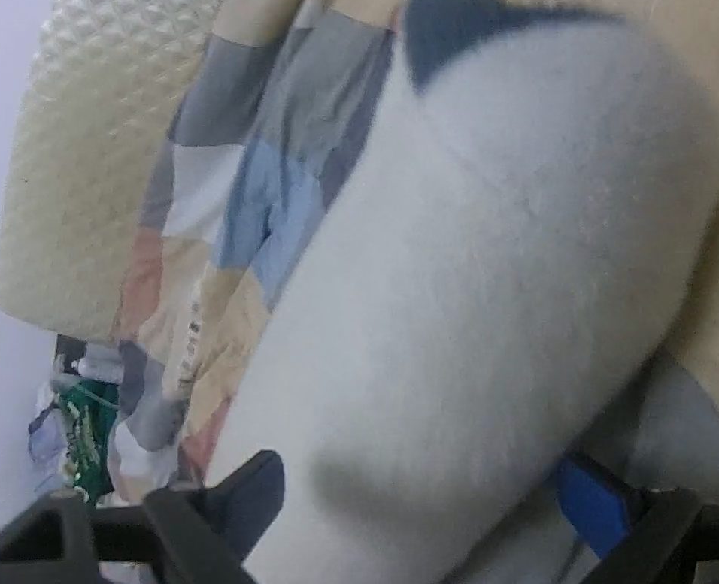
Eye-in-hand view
What distance is there between the spot at pixel 414,499 and the spot at pixel 102,428 (millimeters)? No need to be exact. Return JSON.
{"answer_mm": 1420}
In three-dimensional space, how far apart are the spot at pixel 83,137 and the spot at pixel 702,273 (millimeters)? No need to be exact. Return JSON.
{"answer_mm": 1200}
What's the depth to the spot at pixel 414,499 (millimeters)? No need to be exact. Return JSON.
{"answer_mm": 129}
What is the distance between the camera and the spot at pixel 83,137 (millimeters)? No need to be exact. Return JSON.
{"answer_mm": 1057}
Does the spot at pixel 69,144 or the spot at pixel 102,428 sit farther from the camera? Return JSON.
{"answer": "spot at pixel 102,428"}
Is distance camera to the spot at pixel 702,273 smaller than 200 mm? Return JSON.
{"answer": true}
